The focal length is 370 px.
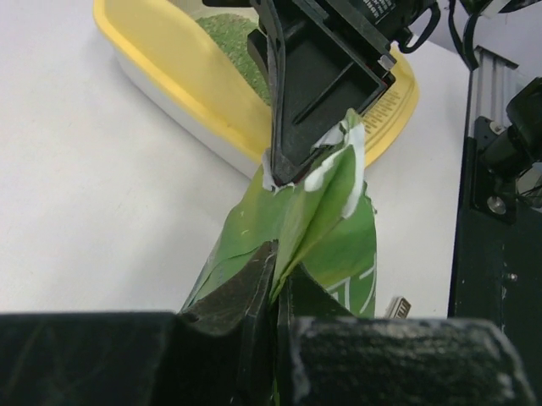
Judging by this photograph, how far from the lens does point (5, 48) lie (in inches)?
18.27

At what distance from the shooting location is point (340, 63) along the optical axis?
0.218 meters

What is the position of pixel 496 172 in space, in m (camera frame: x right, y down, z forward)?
(0.335, -0.045, 0.523)

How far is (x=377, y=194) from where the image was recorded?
0.476 meters

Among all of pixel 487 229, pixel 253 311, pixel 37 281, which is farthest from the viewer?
pixel 487 229

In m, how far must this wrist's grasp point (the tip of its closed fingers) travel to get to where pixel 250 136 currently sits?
0.227

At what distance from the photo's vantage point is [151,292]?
0.357 m

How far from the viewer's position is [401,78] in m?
0.449

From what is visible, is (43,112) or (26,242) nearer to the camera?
(26,242)

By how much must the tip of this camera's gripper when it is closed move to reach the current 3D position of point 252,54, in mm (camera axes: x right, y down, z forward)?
(-18, -131, 132)

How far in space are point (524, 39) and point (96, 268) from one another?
0.805m

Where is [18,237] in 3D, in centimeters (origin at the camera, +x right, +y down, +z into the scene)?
(-23.8, 3.2, 35.8)

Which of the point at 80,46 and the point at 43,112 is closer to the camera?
the point at 43,112

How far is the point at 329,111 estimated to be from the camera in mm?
219

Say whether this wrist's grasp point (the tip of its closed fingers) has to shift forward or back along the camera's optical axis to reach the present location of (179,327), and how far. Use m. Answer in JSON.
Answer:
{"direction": "back", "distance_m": 0.111}

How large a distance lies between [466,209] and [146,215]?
0.412 m

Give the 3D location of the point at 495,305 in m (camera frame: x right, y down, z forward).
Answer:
(0.273, 0.125, 0.426)

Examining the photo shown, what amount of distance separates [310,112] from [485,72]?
0.633 meters

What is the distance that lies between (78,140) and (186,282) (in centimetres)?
20.6

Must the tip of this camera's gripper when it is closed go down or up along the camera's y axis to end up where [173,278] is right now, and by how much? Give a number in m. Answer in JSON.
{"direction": "down", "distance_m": 0.057}

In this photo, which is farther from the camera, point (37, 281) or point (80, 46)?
point (80, 46)

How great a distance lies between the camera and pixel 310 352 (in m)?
0.031

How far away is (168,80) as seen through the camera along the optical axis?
0.377 meters

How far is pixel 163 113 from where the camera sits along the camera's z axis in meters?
0.464

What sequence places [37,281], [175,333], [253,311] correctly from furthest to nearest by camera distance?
1. [37,281]
2. [253,311]
3. [175,333]

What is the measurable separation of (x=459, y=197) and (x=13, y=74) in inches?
23.31

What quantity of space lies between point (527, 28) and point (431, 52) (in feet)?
0.586
